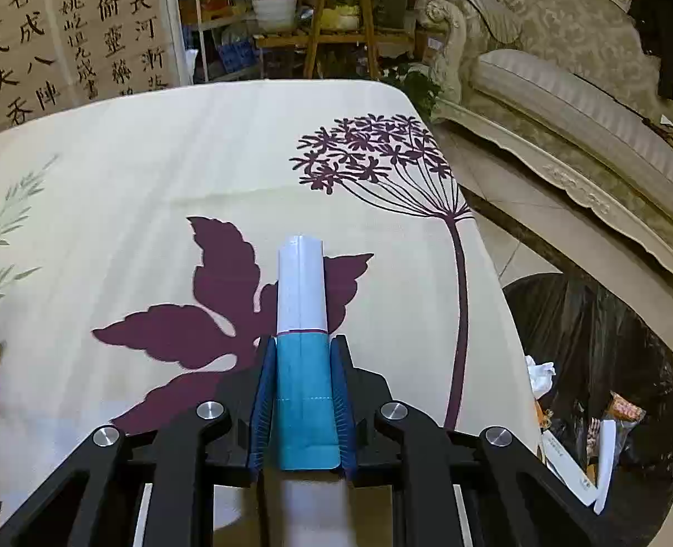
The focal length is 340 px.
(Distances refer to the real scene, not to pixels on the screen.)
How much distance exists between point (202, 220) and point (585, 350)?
1.140 feet

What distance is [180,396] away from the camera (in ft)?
0.381

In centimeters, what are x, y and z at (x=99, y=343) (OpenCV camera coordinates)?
(-10.5, 3.3, 12.4)

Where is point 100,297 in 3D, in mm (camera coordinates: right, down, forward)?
(-115, 13, 139)

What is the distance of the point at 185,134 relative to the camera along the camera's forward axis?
0.233 meters

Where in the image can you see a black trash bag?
(597,348)

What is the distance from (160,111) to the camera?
0.854ft

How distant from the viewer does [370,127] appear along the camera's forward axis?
24.2 centimetres

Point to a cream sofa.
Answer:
(581,87)

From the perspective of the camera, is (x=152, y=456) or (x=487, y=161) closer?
(x=152, y=456)

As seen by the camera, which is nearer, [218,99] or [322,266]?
[322,266]

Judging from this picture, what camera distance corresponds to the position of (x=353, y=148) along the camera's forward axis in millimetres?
222

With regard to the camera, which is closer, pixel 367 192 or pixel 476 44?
pixel 367 192

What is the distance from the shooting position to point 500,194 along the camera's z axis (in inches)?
48.85

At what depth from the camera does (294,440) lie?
0.104 metres

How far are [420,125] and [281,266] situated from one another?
0.183m

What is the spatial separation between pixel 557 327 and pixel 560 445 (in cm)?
11.1

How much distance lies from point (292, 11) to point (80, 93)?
2.266ft

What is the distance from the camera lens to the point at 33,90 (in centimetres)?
50.5
